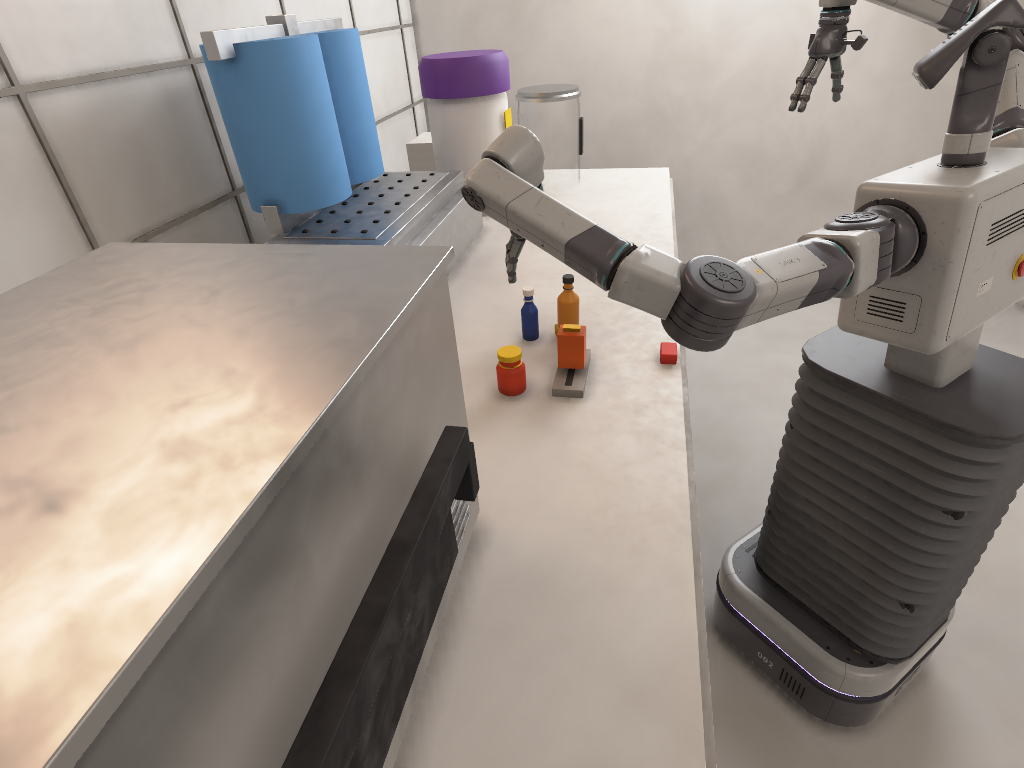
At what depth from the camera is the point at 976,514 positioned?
108.4 cm

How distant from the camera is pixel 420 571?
1.600 feet

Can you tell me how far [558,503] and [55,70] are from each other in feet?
5.104

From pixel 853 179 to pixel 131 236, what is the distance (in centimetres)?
361.5

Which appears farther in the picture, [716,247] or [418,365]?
[716,247]

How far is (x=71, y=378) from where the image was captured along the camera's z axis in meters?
0.512

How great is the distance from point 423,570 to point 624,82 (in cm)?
348.9

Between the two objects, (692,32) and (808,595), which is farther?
(692,32)

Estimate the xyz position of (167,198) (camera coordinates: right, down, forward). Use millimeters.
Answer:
(-1029, -554, 1719)

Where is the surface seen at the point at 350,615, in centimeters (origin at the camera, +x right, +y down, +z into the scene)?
(-14.9, 21.3, 53.0)

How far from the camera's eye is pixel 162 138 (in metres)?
1.688

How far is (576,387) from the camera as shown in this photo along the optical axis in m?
1.277

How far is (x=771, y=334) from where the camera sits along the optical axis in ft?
10.156

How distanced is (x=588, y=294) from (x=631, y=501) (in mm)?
845

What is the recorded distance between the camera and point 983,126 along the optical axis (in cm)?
93.1

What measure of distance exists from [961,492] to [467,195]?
1.022 metres

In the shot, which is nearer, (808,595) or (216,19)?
(808,595)

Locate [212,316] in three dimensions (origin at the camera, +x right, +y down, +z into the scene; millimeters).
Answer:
(-312, -70, 600)

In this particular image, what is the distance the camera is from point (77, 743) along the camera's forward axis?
0.256 metres

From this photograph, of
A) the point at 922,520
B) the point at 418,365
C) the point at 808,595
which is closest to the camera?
the point at 418,365

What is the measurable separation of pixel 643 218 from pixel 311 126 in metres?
1.256

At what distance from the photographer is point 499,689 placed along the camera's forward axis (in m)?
0.754

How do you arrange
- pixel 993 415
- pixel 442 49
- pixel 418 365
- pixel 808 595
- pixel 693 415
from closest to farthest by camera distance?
pixel 418 365
pixel 993 415
pixel 808 595
pixel 693 415
pixel 442 49
